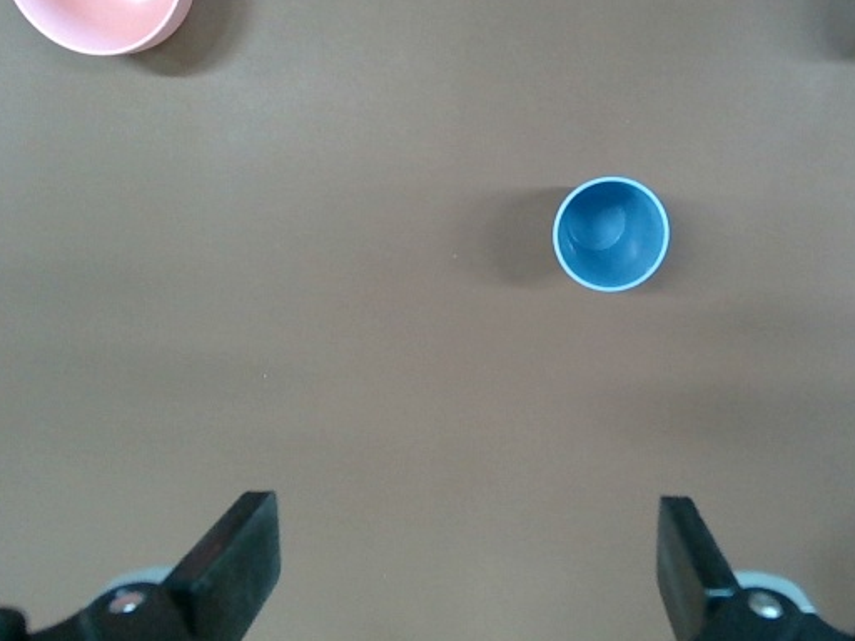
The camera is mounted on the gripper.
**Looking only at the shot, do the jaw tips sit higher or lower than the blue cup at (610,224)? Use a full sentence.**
The jaw tips are lower in the shot.

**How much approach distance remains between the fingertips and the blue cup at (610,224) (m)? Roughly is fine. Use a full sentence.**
Along the tool axis, the blue cup at (610,224) sits beyond the tool tip by 0.38 meters.

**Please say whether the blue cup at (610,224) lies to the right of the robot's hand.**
Yep

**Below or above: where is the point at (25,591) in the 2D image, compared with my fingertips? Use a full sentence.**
In the 2D image, the point at (25,591) is below the fingertips.

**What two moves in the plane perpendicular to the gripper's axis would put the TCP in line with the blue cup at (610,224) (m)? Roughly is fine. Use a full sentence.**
The in-plane displacement from the gripper axis to the blue cup at (610,224) amounts to 0.09 meters right and 0.06 meters up.

